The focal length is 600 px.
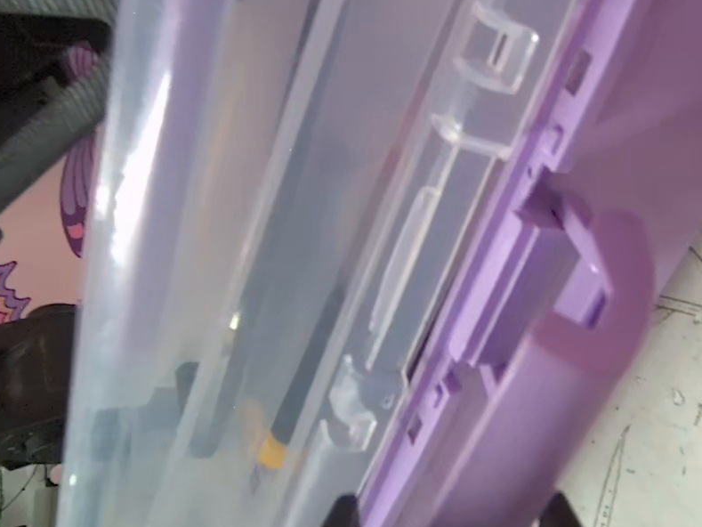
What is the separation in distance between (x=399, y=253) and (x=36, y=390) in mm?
368

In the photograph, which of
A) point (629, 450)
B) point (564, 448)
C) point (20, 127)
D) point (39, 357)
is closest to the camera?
point (564, 448)

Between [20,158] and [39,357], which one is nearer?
[20,158]

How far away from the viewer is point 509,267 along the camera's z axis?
0.297 ft

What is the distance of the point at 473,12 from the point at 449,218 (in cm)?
3.0

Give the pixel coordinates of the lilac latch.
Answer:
(576, 328)

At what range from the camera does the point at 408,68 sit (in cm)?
8.3

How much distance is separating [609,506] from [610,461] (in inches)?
0.53

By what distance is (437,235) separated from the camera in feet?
0.310

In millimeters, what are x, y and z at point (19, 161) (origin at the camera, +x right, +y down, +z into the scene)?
(-76, -23, 154)

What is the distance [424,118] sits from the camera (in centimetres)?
8.7

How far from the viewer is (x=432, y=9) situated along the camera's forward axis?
7.9 cm

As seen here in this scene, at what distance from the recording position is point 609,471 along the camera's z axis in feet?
0.631

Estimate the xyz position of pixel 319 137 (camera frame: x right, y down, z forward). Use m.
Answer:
(-0.004, -0.017, 0.088)

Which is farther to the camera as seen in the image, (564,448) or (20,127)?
(20,127)

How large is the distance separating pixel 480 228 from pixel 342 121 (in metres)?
0.027

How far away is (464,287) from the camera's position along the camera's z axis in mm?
96

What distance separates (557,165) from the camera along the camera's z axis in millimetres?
89
